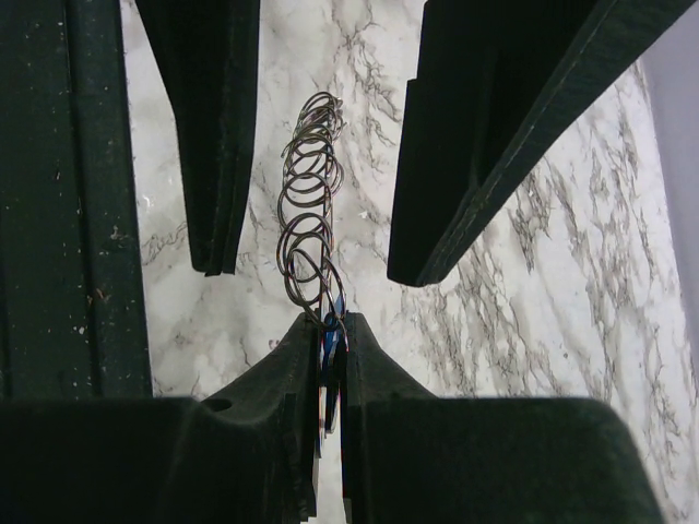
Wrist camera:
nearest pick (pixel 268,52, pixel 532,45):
Pixel 532,45.
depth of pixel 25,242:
25.4 cm.
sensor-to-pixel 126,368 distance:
27.3 cm.
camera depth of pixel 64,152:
27.0 cm.
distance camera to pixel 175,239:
29.3 cm.
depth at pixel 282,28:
35.2 cm.
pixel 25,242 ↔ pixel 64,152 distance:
6.2 cm.
